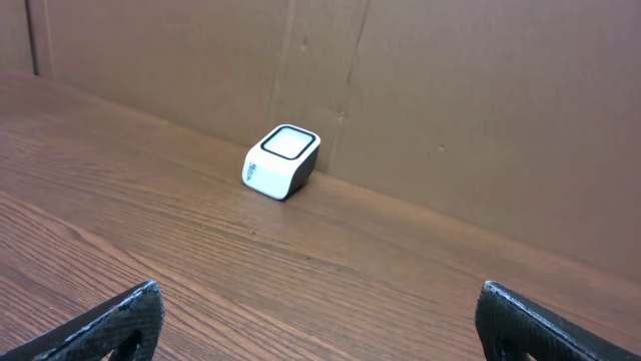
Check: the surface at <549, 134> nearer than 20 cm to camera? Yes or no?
no
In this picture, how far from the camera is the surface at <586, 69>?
It's about 47.6 cm away.
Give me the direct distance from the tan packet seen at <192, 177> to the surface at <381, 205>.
I can't answer that: there isn't a tan packet in the photo.
